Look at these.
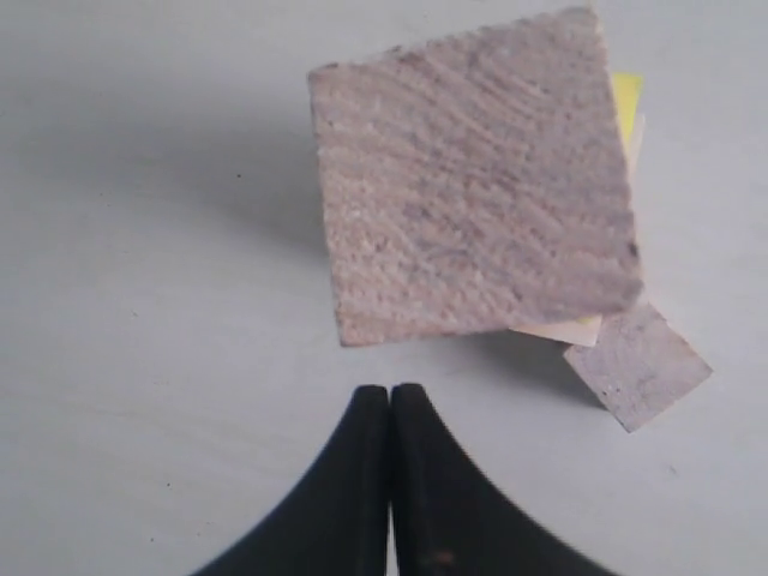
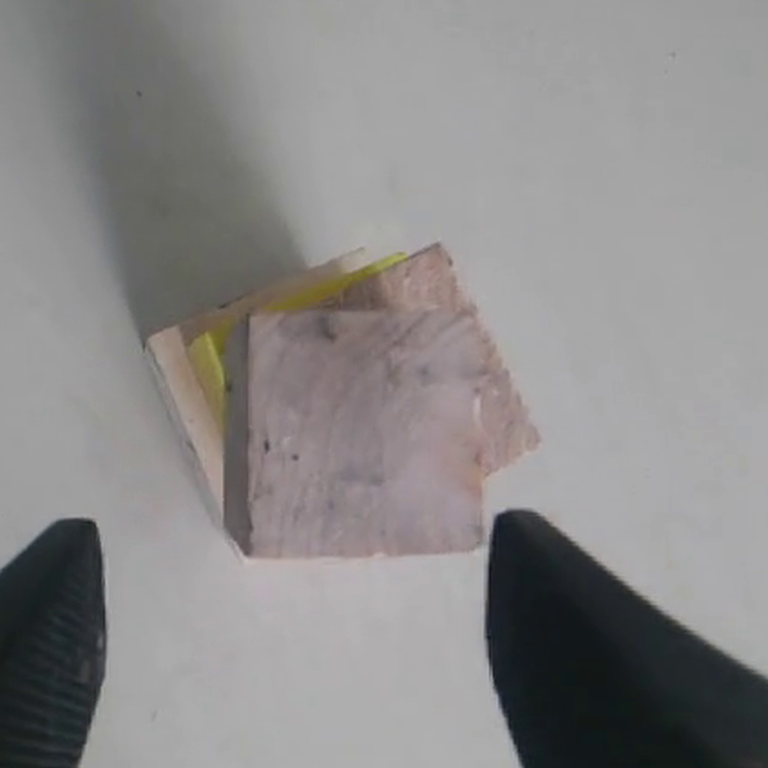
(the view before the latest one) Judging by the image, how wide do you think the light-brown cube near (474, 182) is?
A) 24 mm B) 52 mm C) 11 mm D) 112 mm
B) 52 mm
